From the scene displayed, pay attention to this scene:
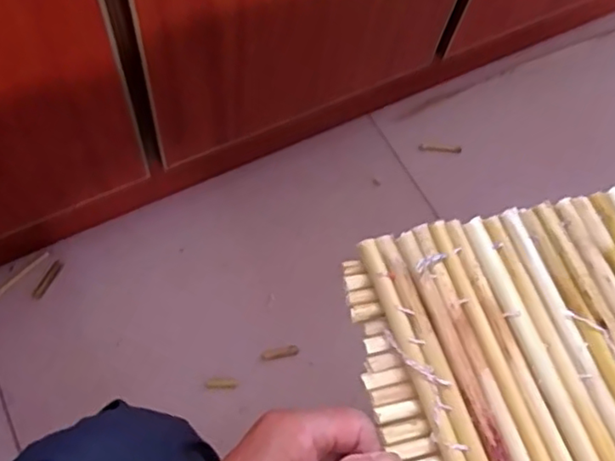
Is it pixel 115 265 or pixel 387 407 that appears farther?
pixel 115 265

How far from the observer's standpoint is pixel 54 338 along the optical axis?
2.420 ft

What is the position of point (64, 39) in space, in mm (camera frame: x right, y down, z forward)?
(-183, -144, 449)

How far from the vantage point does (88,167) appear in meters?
0.611

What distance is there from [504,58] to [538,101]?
85 mm

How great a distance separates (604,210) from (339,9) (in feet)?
1.160

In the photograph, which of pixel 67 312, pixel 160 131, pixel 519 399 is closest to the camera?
pixel 519 399

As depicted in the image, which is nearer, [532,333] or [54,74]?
[532,333]

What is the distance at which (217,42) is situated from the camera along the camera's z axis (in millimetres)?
550

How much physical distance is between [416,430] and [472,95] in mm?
703

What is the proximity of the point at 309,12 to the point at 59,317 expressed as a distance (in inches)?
18.69

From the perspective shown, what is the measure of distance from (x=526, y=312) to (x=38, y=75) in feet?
1.256

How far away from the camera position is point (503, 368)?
301 millimetres

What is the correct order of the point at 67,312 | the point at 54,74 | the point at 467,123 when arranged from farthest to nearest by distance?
the point at 467,123, the point at 67,312, the point at 54,74

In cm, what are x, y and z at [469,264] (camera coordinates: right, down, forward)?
(8.4, 1.8, 32.2)

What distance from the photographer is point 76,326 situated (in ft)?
2.455

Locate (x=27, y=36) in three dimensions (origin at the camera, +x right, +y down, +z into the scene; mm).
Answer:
(-200, -139, 424)

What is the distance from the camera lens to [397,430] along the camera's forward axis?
29.4cm

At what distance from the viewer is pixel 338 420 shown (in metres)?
0.286

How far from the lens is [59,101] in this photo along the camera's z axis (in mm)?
499

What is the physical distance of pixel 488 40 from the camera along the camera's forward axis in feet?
2.666
